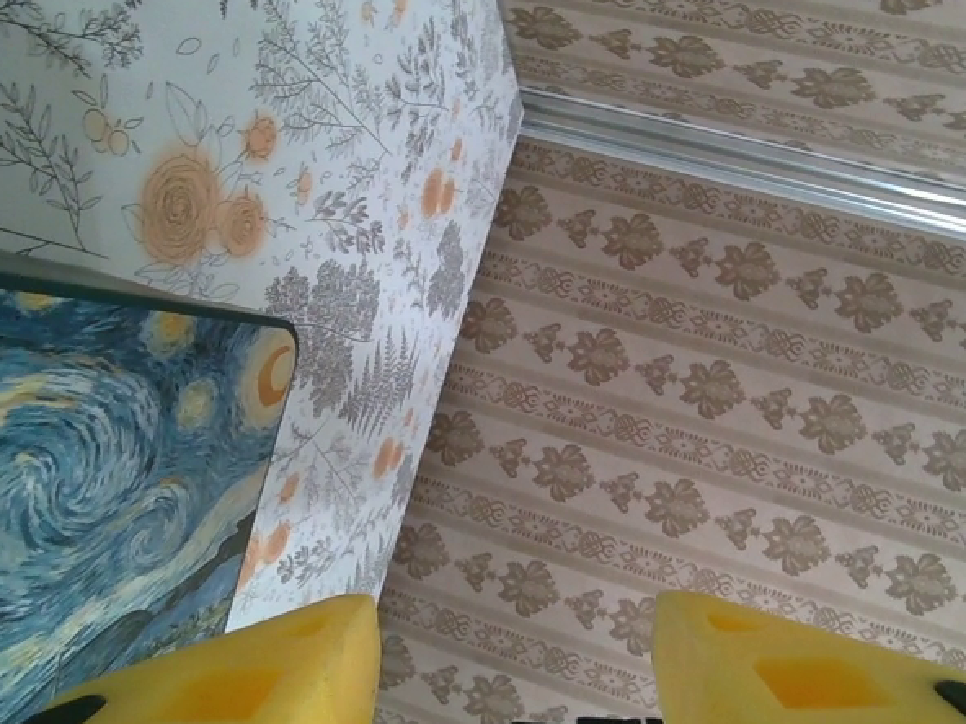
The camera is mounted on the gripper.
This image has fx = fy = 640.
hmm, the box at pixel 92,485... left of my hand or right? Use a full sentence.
To line up with the box at pixel 92,485, the gripper must shift left.
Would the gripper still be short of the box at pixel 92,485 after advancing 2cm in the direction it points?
yes
